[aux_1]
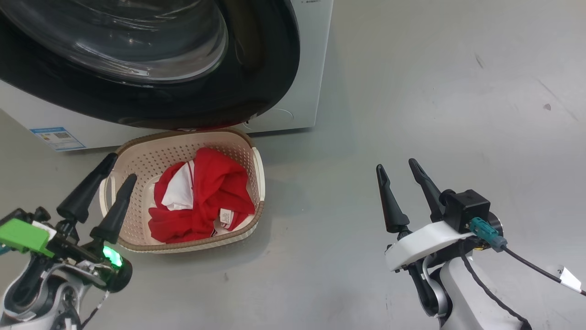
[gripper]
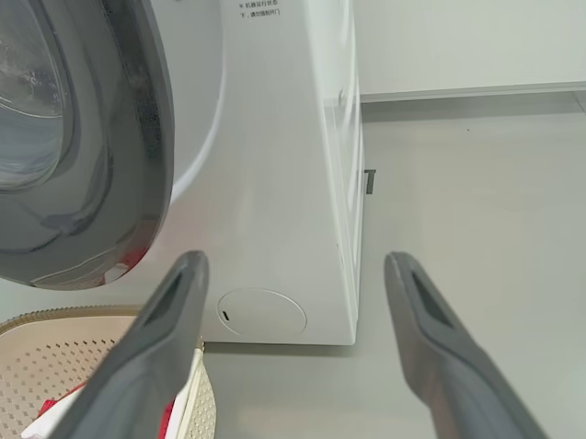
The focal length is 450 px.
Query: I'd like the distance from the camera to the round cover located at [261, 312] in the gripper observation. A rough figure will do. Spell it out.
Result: five hundred thirty-nine millimetres
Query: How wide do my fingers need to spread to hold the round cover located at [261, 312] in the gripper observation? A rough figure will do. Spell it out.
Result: one hundred eight millimetres
